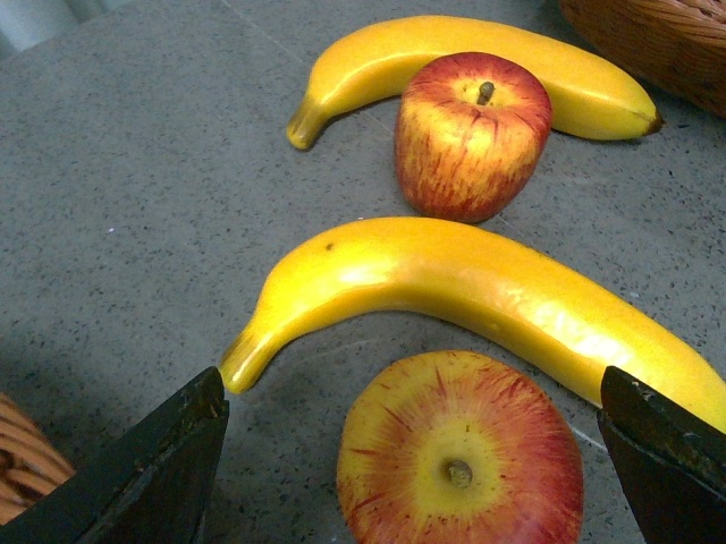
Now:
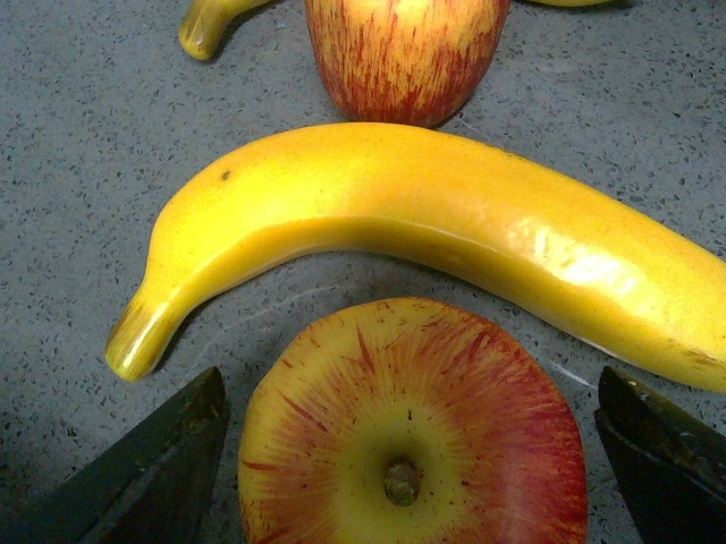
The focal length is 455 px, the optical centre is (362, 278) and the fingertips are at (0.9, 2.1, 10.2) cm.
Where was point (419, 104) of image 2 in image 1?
[473, 207]
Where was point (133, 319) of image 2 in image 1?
[244, 345]
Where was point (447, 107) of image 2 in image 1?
[493, 210]
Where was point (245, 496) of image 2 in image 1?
[351, 472]
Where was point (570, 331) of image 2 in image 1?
[577, 391]
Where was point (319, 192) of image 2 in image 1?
[399, 267]
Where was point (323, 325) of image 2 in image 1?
[410, 363]
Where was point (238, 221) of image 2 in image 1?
[335, 281]
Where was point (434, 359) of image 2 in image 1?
[486, 393]
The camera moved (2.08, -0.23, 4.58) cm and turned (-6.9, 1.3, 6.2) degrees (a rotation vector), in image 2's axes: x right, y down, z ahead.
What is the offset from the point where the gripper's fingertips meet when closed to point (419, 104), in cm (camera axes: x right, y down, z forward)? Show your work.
Same point in image 1: (473, 207)
Lens distortion: small
Corrected for the turn = (473, 207) rotated by (6.9, -1.3, -6.2) degrees = (454, 139)
Disparity in x = 454 - 419 = 35 px
Pixels from centre = 454 - 362 = 92 px
Depth = (focal length * move right - pixels from centre * move ahead) / disparity = (455 * 2.08 - 92 * 4.58) / 35 = (946.4 - 421.36) / 35 = 525.04 / 35 = 15.0 cm
Right of the camera = (x - centre x) * depth / focal length = (419 - 362) * 15.0 / 455 = 1.9 cm
Down from the camera = (y - centre y) * depth / focal length = (104 - 278) * 15.0 / 455 = -5.7 cm
Offset = (right, down, depth) - fingertips = (1.9, -5.7, 15.0) - (0.9, 2.1, 10.2) = (1.0, -7.8, 4.8) cm
Would the fingertips close on that exact spot? no
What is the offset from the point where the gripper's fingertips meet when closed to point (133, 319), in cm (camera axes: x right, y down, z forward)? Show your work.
Same point in image 1: (244, 345)
Lens distortion: small
Corrected for the turn = (244, 345) rotated by (6.9, -1.3, -6.2) degrees = (239, 303)
Disparity in x = 239 - 133 = 106 px
Pixels from centre = 239 - 362 = -123 px
Depth = (focal length * move right - pixels from centre * move ahead) / disparity = (455 * 2.08 - (-123) * 4.58) / 106 = (946.4 - (-563.34)) / 106 = 1509.74 / 106 = 14.2 cm
Right of the camera = (x - centre x) * depth / focal length = (133 - 362) * 14.2 / 455 = -7.1 cm
Down from the camera = (y - centre y) * depth / focal length = (319 - 278) * 14.2 / 455 = 1.3 cm
Offset = (right, down, depth) - fingertips = (-7.1, 1.3, 14.2) - (0.9, 2.1, 10.2) = (-8.0, -0.8, 4.0) cm
Would the fingertips close on that exact spot? no
